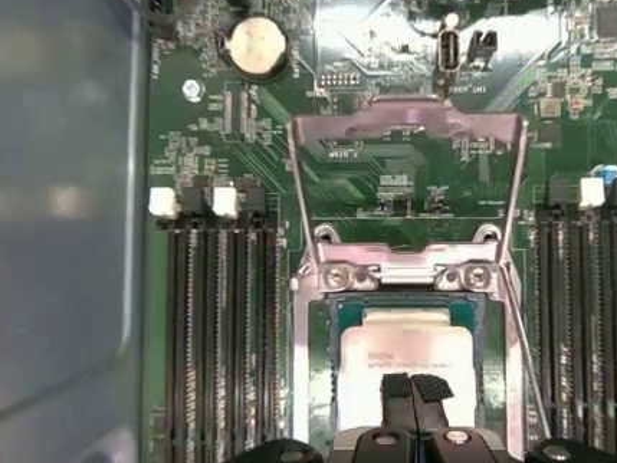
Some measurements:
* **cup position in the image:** No cup visible
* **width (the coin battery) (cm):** 2.3
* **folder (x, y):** No folder in this image
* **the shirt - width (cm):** Not found
